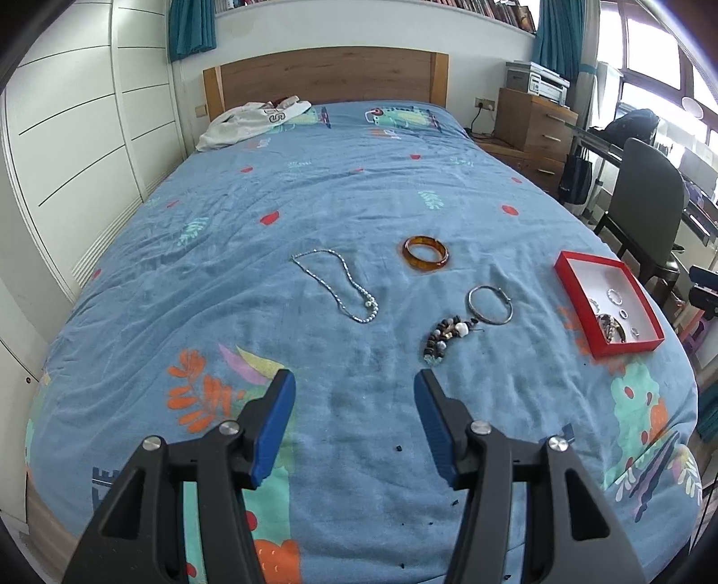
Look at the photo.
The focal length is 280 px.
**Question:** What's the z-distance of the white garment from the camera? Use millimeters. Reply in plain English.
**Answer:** The white garment sits about 1090 millimetres away.

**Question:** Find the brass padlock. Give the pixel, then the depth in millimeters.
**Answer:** I don't see a brass padlock.

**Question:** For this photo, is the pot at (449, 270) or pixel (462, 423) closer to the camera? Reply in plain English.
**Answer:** I can't answer that: there isn't a pot in the photo.

